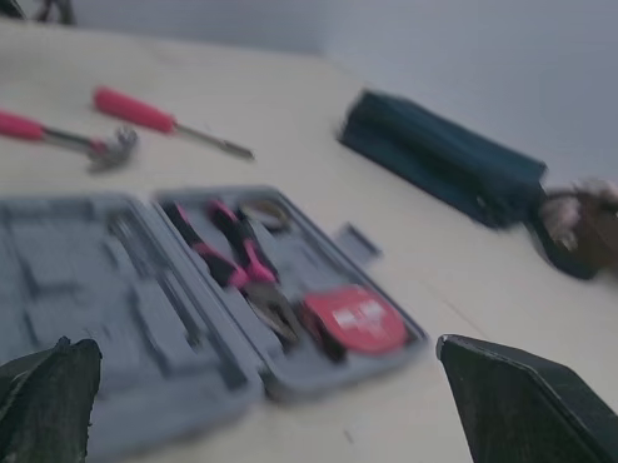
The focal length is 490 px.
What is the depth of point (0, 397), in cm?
6.7
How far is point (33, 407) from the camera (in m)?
0.068
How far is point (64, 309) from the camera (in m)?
0.260
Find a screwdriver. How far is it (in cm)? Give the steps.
Pixel: (114, 103)
Edge pixels: (94, 95), (251, 153)
Apparent size = √((251 − 94)² + (153 − 95)²) = 167 px
Real size ≈ 16.8 cm
Depth = focal length × real size / apparent size = 490 × 16.8 / 167 = 49.3 cm
